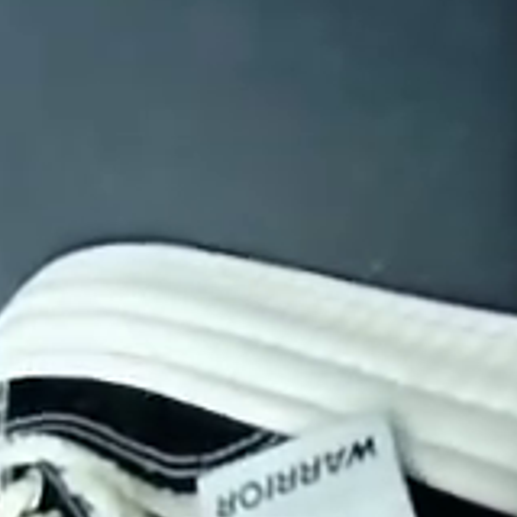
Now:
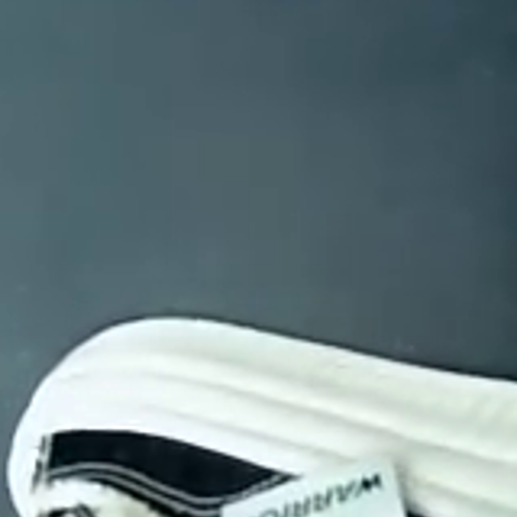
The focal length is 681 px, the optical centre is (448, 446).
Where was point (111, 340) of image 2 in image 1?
[68, 271]
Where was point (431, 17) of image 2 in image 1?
out of view
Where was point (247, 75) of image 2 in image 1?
out of view
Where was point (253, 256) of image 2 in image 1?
[203, 168]
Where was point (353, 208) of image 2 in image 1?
[314, 111]
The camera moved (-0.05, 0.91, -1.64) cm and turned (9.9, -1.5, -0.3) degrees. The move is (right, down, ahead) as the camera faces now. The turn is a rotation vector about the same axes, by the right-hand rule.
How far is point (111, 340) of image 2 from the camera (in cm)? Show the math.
Match in image 1: (68, 271)
Lens distortion: too large to triangulate
Estimated depth ≈ 16.7 cm
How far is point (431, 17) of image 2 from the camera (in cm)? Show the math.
Match in image 1: out of view, so can't triangulate
Estimated depth ≈ 8.7 cm
